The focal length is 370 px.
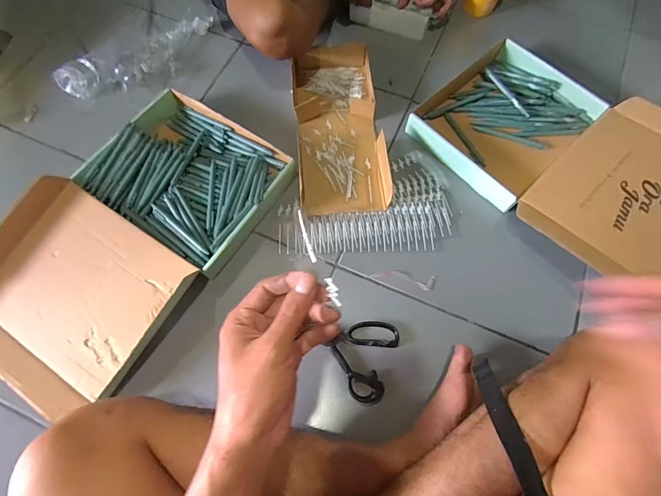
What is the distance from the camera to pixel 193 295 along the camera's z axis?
621 mm

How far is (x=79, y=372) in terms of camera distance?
21.93 inches

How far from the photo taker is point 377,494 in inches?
18.02

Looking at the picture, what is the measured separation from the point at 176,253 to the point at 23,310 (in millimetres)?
262

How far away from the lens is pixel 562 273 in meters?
0.639

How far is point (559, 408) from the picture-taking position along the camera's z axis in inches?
14.76

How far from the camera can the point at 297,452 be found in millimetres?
437

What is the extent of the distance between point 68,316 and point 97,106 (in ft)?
1.585

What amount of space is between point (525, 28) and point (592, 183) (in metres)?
0.609

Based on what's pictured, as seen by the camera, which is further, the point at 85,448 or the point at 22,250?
the point at 22,250

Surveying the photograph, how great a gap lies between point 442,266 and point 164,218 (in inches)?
19.18

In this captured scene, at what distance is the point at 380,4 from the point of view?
828 millimetres

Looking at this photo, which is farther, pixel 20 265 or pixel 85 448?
pixel 20 265

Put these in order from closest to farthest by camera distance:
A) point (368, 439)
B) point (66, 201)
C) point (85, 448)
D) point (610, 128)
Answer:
point (85, 448), point (368, 439), point (66, 201), point (610, 128)

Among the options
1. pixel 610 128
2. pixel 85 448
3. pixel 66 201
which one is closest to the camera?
pixel 85 448

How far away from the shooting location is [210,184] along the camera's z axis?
66.2 centimetres

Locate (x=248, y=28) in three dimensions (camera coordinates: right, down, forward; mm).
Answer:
(-145, -387, 654)

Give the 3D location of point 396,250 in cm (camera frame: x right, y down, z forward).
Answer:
(11.7, 0.4, 65.9)

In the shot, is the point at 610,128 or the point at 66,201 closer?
the point at 66,201

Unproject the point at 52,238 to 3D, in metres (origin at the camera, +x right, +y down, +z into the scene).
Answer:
(-0.467, -0.015, 0.620)

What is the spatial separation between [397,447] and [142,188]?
579 mm

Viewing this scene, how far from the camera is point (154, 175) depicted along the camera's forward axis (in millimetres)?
660

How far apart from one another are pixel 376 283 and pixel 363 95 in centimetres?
40.6
